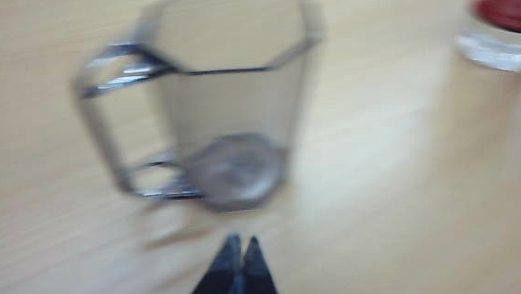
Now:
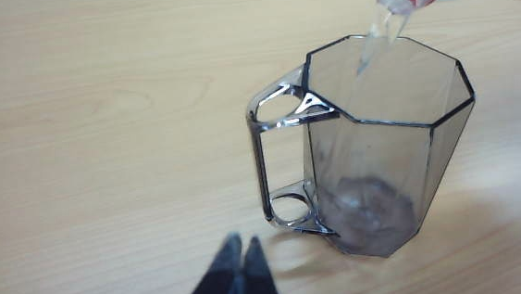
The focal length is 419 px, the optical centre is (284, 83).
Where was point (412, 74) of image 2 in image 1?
[264, 22]
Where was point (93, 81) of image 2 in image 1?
out of view
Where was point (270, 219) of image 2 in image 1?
[130, 191]
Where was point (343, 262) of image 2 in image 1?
[219, 219]
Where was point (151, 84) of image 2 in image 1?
[13, 65]
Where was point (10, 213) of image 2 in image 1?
out of view
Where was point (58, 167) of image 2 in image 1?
out of view
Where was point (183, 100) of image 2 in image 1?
[51, 78]
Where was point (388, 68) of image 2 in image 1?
[240, 17]
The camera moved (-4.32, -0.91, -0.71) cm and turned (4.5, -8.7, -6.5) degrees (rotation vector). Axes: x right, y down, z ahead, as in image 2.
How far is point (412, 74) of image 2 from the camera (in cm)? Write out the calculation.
In image 1: (264, 22)
Lens distortion: small
With the camera's turn undone = (264, 22) rotated by (-4.5, 8.7, 6.5) degrees = (333, 57)
Parallax in x = 333 - 412 = -79 px
Pixels from centre = 333 - 284 = 49 px
Depth = (focal length × move right - pixels from centre × move ahead) / parallax = (419 × (-4.32) - 49 × (-0.71)) / (-79) = (-1810.08 - (-34.79)) / (-79) = -1775.29 / (-79) = 22.5 cm
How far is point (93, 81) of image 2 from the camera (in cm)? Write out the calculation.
In image 1: out of view, so can't triangulate
Depth ≈ 38.0 cm
